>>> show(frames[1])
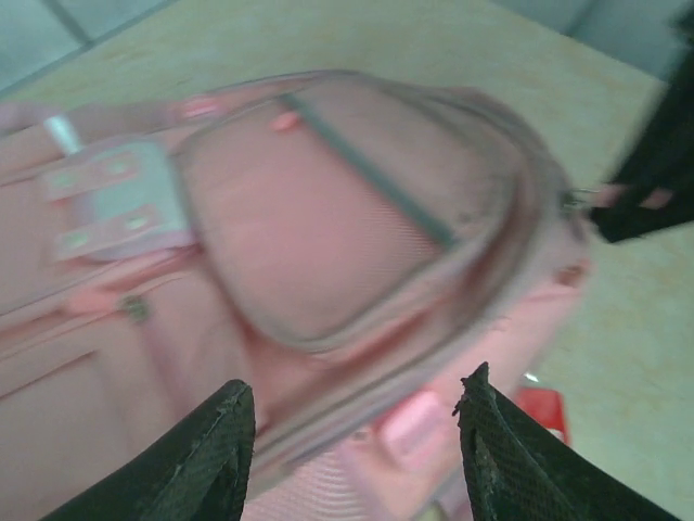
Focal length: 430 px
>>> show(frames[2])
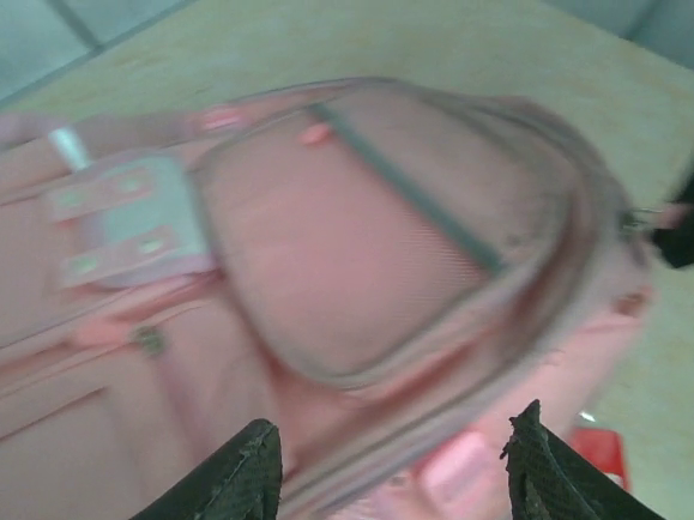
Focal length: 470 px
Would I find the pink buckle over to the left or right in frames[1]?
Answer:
left
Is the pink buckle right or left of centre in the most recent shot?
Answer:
left
